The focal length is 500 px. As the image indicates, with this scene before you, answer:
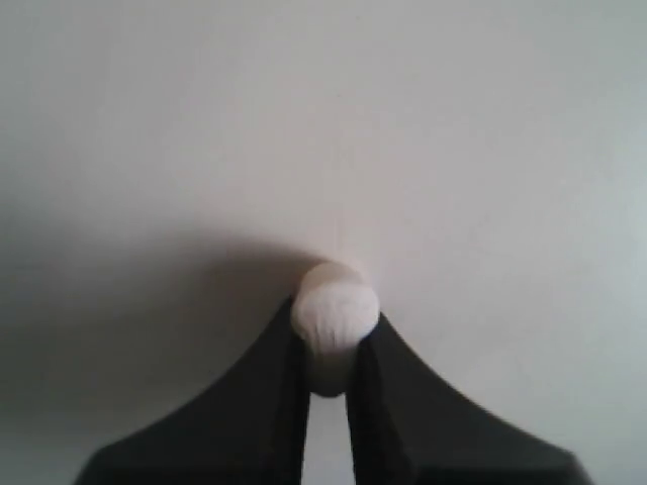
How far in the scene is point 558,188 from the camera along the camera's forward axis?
0.401ft

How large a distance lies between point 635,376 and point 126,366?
13.0cm

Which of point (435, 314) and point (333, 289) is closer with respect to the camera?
point (333, 289)

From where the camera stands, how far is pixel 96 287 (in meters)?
0.12

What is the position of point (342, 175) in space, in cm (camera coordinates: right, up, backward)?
(0.5, 1.1, -12.2)

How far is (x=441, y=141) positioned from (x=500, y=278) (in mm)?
37

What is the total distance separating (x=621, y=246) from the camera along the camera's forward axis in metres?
0.12

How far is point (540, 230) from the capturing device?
0.12m

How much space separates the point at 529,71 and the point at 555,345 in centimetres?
6.8

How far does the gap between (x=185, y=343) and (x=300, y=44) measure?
0.08 metres

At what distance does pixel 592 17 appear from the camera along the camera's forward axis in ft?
0.39

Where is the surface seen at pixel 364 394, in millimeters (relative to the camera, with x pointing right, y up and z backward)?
(7, -31, -89)

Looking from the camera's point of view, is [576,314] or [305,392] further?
[576,314]

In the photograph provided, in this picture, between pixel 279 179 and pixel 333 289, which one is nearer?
pixel 333 289

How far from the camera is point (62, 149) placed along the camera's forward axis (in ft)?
0.39

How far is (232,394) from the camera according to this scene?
74mm

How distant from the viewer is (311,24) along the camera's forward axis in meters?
0.12

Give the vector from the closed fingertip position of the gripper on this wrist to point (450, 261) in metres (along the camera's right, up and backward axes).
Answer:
(0.030, 0.024, -0.005)

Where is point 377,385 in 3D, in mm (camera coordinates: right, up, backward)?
(9, -25, -78)

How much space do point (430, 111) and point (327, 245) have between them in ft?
0.13

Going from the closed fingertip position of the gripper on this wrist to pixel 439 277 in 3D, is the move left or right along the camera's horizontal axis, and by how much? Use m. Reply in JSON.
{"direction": "right", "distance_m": 0.028}

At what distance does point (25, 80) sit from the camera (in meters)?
0.12

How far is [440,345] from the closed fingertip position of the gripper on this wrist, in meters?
0.03

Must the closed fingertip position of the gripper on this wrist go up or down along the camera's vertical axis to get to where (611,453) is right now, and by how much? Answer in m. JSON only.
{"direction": "down", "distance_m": 0.027}

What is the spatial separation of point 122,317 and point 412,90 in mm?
91
